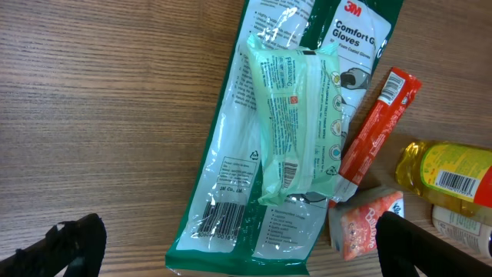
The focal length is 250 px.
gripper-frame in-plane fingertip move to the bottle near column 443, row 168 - 183 mm right; 54 mm down.
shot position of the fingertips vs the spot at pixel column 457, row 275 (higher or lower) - Higher.
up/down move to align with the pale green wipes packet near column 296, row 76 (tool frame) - 34 mm up.
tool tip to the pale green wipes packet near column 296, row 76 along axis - 109 mm.
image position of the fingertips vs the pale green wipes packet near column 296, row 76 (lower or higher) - Lower.
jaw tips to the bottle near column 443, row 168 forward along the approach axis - 125 mm.
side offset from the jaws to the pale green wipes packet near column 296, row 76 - 35 mm right.
